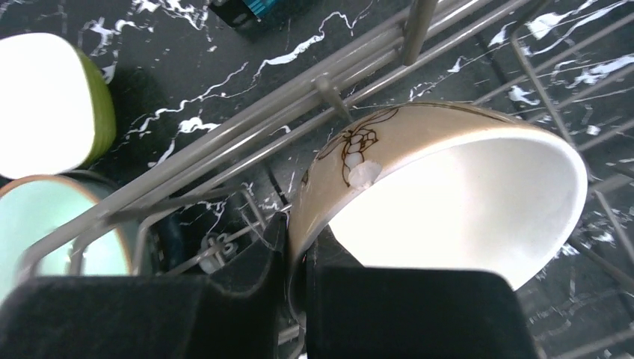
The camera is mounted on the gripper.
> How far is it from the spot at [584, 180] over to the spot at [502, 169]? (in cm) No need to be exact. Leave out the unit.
3
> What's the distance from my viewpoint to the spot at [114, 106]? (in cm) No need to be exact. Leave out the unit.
28
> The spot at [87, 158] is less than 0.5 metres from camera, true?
yes
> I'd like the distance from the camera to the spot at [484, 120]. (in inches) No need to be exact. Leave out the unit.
4
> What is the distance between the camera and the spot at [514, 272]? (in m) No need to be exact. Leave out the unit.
0.15
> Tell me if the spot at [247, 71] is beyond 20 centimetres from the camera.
yes
